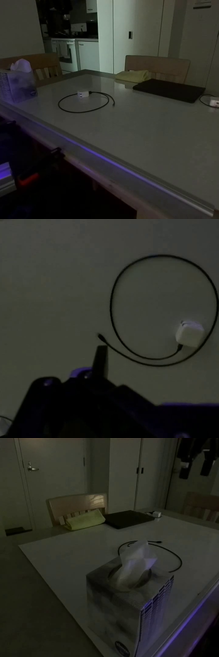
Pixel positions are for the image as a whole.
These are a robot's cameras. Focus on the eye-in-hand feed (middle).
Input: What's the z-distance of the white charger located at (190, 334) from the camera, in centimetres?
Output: Around 42.8 centimetres.
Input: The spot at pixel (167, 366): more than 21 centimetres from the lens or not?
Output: Yes.
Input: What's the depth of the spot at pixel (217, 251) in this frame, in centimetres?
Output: Around 37.6 centimetres.
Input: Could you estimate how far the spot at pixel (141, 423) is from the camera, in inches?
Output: Around 3.0 inches.
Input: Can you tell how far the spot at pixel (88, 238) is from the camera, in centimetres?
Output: Around 39.9 centimetres.
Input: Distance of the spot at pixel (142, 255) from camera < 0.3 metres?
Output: No.
